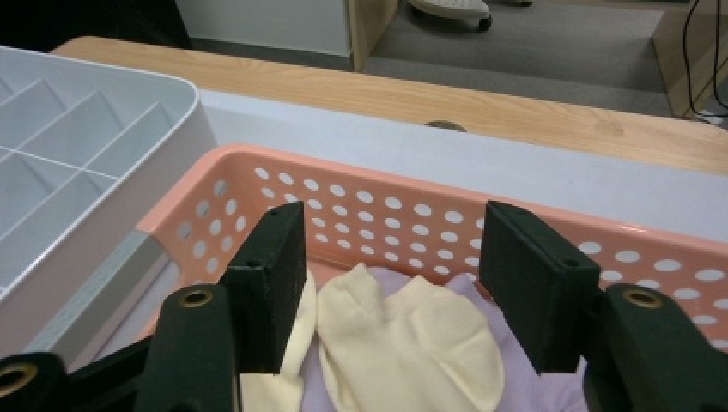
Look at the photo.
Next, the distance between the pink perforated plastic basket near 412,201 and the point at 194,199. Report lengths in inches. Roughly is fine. 4 in
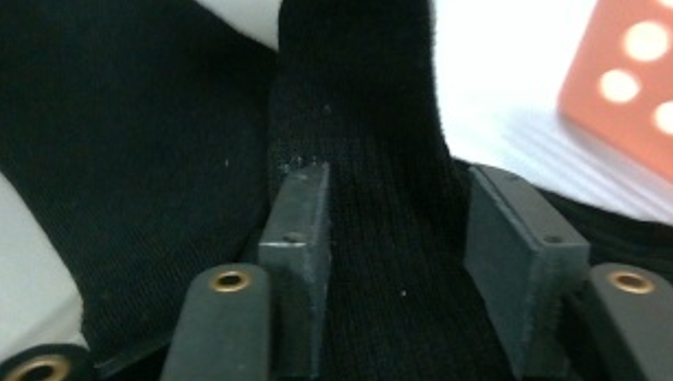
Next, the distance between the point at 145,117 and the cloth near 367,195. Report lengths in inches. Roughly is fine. 3 in
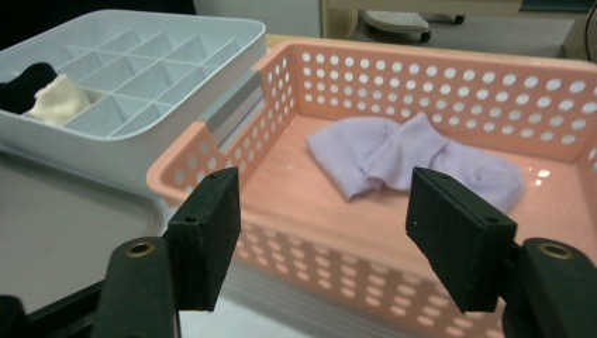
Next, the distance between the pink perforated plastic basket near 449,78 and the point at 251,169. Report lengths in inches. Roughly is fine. 8 in
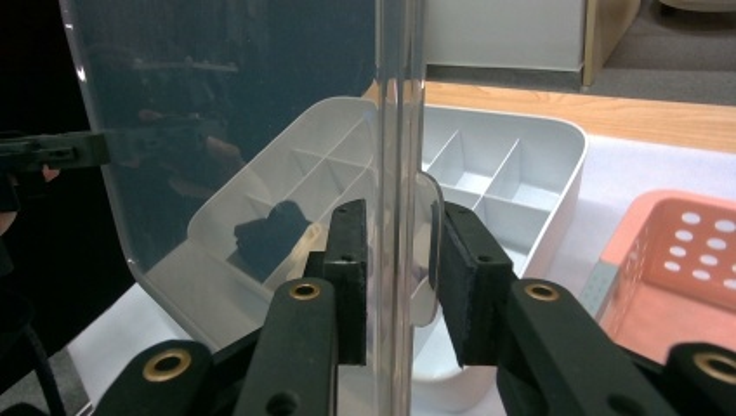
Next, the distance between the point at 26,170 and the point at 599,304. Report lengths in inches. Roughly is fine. 15 in
